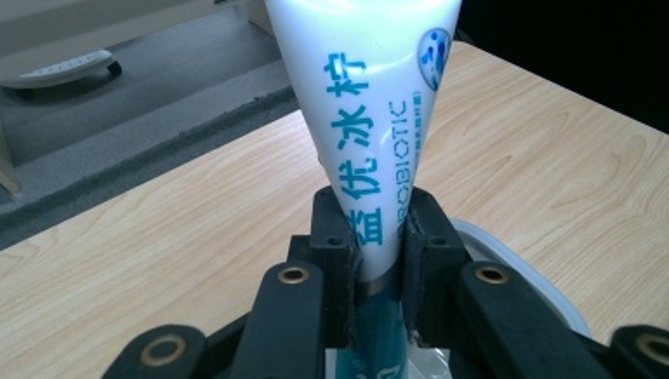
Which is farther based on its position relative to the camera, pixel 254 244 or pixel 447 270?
pixel 254 244

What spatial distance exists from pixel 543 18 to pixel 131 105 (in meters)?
1.448

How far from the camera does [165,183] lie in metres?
0.333

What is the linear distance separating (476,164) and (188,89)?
1.415 m

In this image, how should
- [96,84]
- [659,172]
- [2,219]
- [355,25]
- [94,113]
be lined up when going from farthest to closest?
[96,84] → [94,113] → [2,219] → [659,172] → [355,25]

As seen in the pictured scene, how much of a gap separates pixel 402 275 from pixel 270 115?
1333mm

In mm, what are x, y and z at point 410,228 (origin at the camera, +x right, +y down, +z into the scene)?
(17, 9, 85)

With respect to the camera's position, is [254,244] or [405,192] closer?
[405,192]

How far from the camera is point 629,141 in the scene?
1.140 ft

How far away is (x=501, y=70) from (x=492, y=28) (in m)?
1.016

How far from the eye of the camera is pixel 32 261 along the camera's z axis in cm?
28.3

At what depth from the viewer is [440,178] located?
32.4cm

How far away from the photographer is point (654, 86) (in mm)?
942

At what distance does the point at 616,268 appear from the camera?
0.262 m

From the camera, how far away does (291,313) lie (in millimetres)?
61

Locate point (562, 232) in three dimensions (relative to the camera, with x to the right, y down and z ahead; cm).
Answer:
(17.1, 3.2, 28.3)

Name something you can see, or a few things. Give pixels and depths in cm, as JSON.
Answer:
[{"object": "white tube", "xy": [372, 98], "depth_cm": 7.7}]

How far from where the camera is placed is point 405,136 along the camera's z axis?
0.081 m
